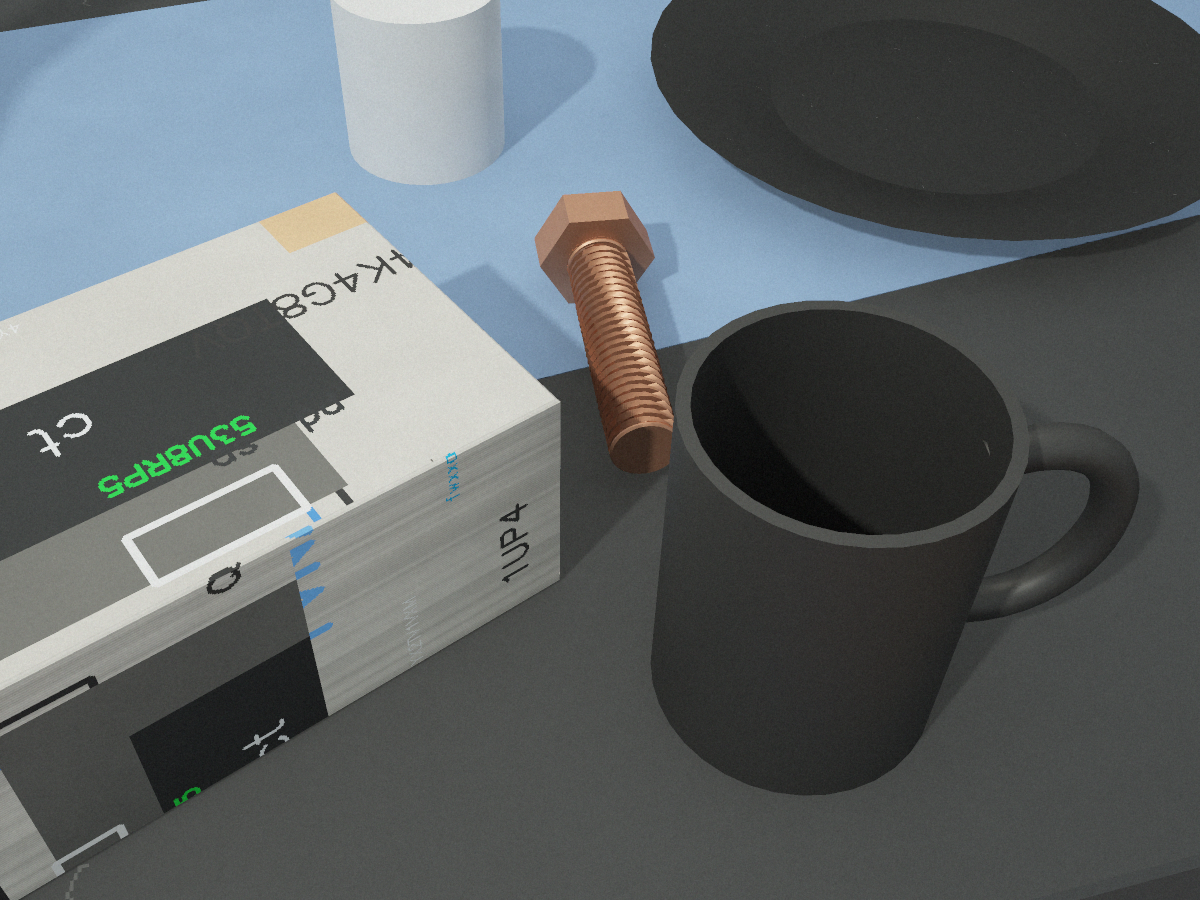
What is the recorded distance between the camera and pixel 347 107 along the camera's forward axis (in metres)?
0.442

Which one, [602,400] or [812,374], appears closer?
[812,374]

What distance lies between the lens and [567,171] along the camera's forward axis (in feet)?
1.493

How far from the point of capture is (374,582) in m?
0.277

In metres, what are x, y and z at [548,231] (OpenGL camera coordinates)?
(-0.016, 0.067, -0.393)

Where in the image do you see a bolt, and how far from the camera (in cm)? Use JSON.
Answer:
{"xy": [612, 320], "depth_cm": 36.0}

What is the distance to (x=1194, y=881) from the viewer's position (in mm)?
286

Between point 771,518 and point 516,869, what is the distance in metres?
0.102

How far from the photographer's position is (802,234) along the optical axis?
433 millimetres

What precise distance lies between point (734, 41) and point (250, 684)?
33.7 centimetres

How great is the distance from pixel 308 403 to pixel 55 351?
0.061 m

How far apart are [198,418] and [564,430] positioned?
119 mm

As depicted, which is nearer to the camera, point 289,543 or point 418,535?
point 289,543

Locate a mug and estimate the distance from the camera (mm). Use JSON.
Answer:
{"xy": [830, 613], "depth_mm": 239}

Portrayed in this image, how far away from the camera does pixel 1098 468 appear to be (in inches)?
10.38

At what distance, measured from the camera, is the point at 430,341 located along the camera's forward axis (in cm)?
29.3

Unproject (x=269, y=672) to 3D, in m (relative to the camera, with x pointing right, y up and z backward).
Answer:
(-0.071, -0.048, -0.273)

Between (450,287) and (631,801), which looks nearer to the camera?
(631,801)

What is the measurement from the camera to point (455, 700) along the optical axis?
0.991 feet
